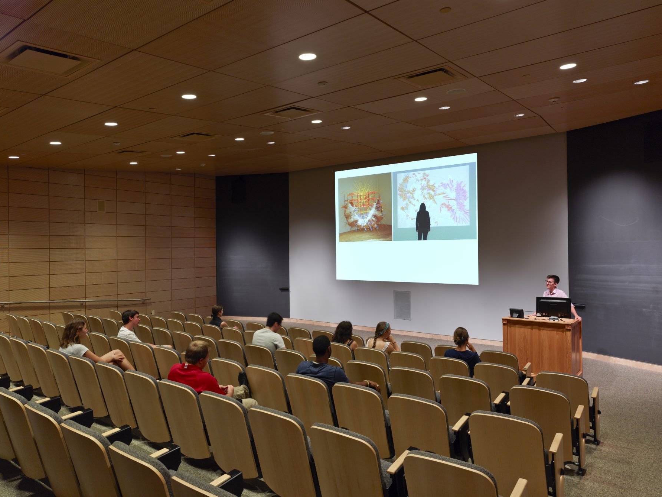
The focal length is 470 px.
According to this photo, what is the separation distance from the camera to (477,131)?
321 inches

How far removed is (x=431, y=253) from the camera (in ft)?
32.7

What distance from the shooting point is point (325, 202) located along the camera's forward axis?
11.9 m

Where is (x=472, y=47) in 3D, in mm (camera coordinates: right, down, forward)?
(1360, -1933, 4524)

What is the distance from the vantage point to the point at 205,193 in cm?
1325

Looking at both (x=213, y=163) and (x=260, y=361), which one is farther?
(x=213, y=163)

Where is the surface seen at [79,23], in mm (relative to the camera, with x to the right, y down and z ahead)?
(-2002, -1790, 3732)

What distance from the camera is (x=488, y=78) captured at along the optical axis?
5.45 meters

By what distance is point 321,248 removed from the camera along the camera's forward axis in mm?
12000

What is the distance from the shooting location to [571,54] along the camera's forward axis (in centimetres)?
476

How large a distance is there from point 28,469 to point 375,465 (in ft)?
7.30

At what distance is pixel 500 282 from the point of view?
30.4 feet

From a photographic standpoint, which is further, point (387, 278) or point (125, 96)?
point (387, 278)

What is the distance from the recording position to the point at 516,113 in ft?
23.1

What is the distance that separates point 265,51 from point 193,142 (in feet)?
15.0

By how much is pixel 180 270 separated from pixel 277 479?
1068 cm

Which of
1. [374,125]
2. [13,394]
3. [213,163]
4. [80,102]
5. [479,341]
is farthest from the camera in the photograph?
[213,163]

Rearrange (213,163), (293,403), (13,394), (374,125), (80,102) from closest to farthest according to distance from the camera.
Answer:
(13,394)
(293,403)
(80,102)
(374,125)
(213,163)

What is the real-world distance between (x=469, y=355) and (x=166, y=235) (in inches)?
383

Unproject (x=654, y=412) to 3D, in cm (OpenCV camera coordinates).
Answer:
(366, 185, 531)

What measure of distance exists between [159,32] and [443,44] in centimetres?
255

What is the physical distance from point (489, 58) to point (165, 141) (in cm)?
589

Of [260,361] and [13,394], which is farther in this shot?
[260,361]
